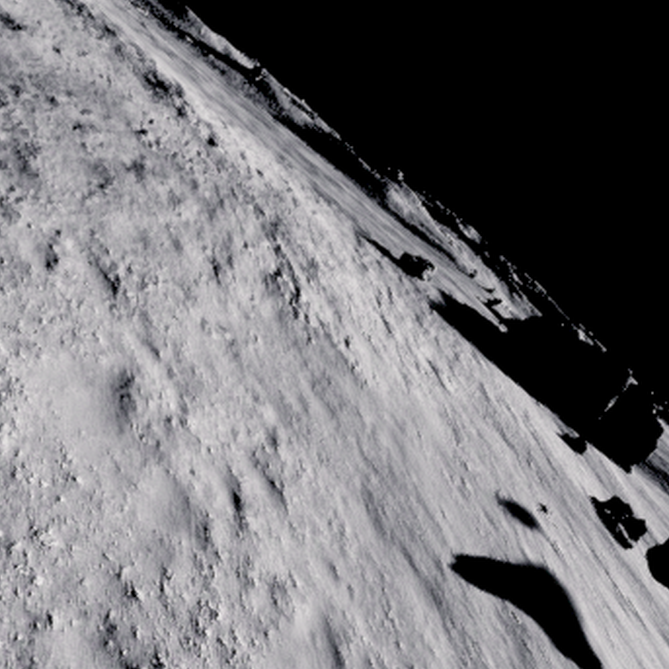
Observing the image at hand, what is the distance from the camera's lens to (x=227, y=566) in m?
7.81

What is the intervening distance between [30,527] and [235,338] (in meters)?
6.61

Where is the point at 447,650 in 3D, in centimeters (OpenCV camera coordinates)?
(189, 512, 1089)

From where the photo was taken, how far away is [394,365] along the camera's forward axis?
20.5 m

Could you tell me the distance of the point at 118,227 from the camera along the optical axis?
37.1ft

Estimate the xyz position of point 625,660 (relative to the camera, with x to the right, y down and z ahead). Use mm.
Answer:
(8316, 9133, 18716)

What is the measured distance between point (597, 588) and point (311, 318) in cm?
1416

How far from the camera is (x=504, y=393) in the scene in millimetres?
35347

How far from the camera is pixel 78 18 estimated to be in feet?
68.2

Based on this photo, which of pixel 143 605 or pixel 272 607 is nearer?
pixel 143 605

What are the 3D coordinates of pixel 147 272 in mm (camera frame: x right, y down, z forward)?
(-3314, -1169, 11141)

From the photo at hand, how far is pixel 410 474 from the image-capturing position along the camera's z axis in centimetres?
1509

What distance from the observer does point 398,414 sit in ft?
57.4

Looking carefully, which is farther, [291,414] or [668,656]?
[668,656]

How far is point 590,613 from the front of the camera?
19.1m

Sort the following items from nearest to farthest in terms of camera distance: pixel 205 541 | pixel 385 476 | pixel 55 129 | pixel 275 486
1. pixel 205 541
2. pixel 275 486
3. pixel 55 129
4. pixel 385 476

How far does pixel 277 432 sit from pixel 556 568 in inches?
492

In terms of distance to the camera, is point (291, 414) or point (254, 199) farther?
point (254, 199)

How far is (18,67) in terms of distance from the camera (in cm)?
1286

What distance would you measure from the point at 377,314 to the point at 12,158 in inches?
598

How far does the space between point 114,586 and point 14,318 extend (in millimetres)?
3381

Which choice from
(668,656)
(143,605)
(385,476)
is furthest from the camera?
(668,656)

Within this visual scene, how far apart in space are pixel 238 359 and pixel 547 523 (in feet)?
50.4
